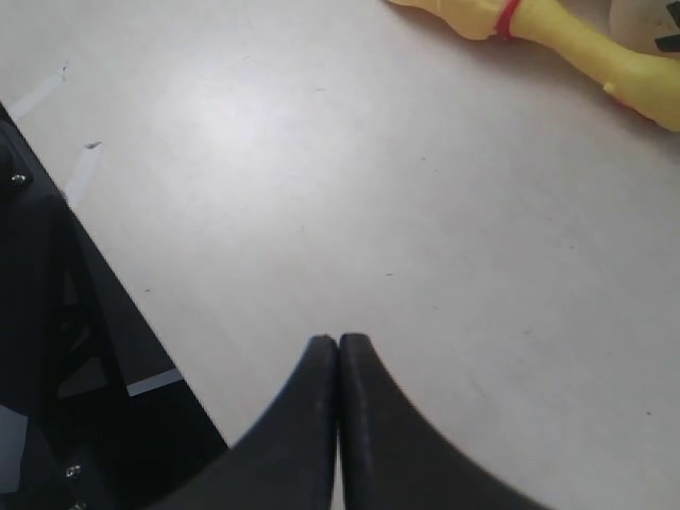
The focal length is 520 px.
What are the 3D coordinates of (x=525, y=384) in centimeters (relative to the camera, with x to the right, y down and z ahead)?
(11.9, 9.7, 33.7)

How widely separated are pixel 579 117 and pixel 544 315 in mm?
152

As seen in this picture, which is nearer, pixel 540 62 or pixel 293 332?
pixel 293 332

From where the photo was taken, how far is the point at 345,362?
0.10m

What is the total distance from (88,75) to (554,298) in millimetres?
468

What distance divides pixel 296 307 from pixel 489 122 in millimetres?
204

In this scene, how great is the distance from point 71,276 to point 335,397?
0.48 metres

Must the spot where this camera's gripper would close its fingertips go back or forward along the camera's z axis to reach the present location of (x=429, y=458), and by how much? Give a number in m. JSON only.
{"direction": "back", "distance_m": 0.051}

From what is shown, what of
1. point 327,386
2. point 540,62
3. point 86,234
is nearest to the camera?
point 327,386

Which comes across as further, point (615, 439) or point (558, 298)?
point (558, 298)

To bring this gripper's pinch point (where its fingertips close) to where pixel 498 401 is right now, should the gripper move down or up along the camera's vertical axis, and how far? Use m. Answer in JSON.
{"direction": "down", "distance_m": 0.076}

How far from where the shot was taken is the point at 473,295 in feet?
1.19

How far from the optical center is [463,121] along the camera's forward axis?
41.0 centimetres

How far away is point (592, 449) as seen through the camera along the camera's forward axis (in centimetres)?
31.6

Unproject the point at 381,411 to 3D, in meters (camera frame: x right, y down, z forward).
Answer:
(0.007, 0.028, 0.083)

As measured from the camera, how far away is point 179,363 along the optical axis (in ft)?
1.30

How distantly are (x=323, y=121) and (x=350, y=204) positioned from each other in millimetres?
81

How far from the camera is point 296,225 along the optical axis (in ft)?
1.35

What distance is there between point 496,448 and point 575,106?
25.0 centimetres

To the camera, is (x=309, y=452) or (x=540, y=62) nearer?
(x=309, y=452)

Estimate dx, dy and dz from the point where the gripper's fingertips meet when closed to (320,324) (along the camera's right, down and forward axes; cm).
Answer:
(-1.3, 3.5, 26.0)

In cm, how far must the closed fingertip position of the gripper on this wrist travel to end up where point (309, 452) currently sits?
4.9

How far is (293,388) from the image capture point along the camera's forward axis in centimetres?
9.1

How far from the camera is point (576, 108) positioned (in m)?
0.39

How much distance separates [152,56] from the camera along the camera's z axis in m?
0.51

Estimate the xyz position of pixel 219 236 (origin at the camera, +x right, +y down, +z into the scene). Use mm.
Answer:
(-96, 3, 425)

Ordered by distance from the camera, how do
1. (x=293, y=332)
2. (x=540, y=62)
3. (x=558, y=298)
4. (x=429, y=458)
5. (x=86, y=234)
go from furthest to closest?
(x=86, y=234), (x=540, y=62), (x=293, y=332), (x=558, y=298), (x=429, y=458)
